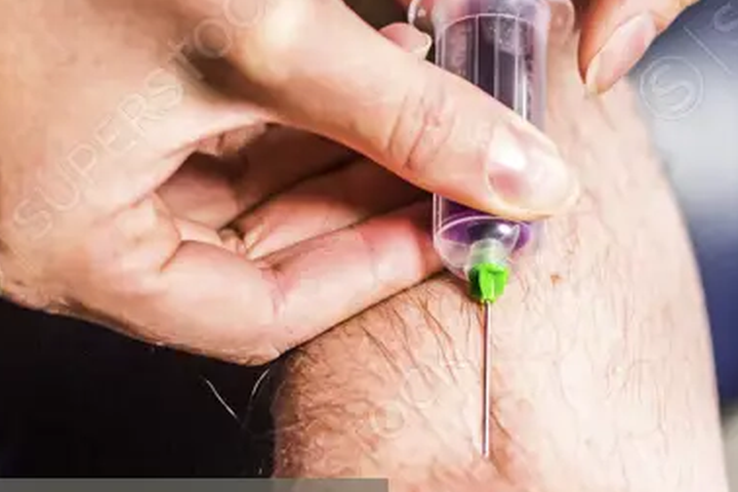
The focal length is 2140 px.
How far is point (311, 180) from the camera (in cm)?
46.5
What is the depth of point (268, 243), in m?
0.46
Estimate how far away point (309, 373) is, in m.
0.46
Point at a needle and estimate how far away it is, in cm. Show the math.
Pixel: (487, 379)
Edge pixels: (487, 303), (487, 455)
Size in pixels = 455 − 303 = 152 px
Actual size ≈ 3.2 cm
Depth = focal length × actual size / size in pixels = 2140 × 3.2 / 152 = 45.1 cm
